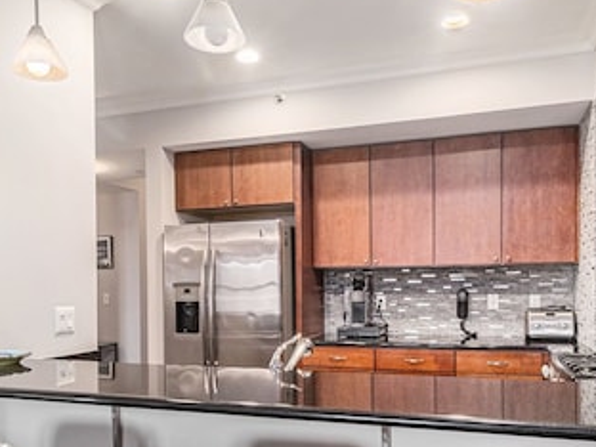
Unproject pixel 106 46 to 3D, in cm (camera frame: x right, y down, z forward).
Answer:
(-108, -98, 340)

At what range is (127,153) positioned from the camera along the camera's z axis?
14.6ft

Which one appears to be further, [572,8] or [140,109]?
[140,109]

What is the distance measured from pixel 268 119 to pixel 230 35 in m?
2.35

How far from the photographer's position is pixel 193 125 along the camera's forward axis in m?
4.24

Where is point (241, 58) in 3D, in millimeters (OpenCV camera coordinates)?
(-342, -968, 3646)

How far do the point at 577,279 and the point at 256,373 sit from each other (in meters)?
2.96

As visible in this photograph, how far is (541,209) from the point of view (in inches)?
156

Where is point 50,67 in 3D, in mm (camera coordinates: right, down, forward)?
(-786, -486, 1909)

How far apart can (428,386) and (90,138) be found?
1950 mm

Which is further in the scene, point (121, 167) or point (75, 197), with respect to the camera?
point (121, 167)

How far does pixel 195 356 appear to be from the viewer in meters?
4.02

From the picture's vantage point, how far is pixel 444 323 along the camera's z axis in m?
4.36

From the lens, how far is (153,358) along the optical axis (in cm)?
452

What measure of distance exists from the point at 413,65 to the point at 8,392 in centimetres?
303

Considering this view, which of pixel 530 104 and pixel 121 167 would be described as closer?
pixel 530 104

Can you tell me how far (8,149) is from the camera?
2298 mm

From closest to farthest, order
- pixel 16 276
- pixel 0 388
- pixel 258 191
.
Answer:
pixel 0 388, pixel 16 276, pixel 258 191

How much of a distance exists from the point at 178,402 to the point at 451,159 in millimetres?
3216

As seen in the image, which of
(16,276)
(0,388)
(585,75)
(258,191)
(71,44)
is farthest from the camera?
(258,191)

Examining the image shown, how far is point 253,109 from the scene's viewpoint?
4133mm

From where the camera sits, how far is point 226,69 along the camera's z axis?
12.5 feet

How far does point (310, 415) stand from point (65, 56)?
2.06 meters
